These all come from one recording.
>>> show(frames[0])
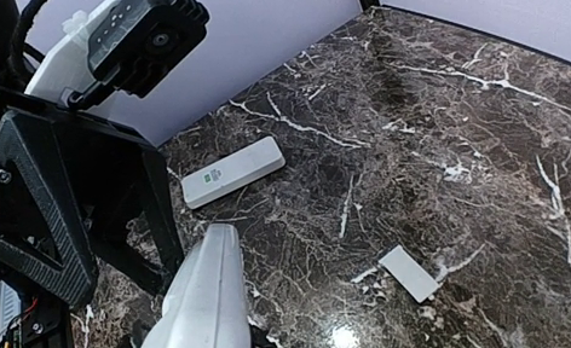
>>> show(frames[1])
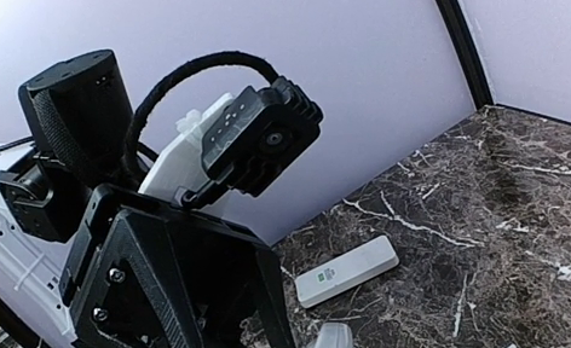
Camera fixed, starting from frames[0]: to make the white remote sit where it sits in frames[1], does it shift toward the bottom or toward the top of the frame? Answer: toward the bottom
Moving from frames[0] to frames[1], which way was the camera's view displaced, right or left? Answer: left
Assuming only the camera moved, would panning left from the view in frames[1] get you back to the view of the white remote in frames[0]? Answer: no
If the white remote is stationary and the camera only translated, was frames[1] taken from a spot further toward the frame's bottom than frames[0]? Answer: no
